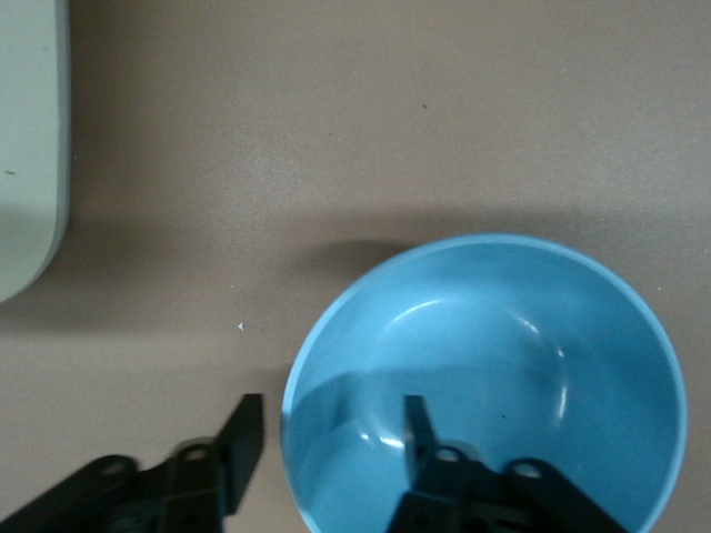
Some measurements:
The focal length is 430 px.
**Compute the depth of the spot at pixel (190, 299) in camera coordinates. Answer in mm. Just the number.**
190

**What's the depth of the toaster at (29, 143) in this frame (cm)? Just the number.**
14.0

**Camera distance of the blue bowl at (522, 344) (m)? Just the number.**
0.183

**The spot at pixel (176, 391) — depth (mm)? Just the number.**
195

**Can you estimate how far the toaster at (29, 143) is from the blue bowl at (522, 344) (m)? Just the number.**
0.197

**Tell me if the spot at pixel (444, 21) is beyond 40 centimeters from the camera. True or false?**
false

